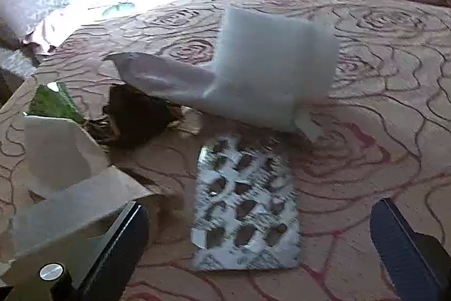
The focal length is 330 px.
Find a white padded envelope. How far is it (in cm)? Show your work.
Location: (167, 80)
Opposite edges: (211, 115), (233, 7)
Size in pixels = √((233 − 211)² + (115 − 7)²) = 110 px
Physical size ≈ 6.8 cm
Distance = focal length × physical size / size in pixels = 330 × 6.8 / 110 = 20.4 cm
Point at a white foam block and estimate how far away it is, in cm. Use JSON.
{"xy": [278, 53], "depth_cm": 18.0}
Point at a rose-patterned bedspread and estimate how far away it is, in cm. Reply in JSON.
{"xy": [448, 144], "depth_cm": 19.6}
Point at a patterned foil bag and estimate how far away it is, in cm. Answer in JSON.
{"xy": [247, 208], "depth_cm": 17.3}
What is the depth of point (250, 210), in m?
0.172
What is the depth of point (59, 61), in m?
0.343
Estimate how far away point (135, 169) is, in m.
0.208
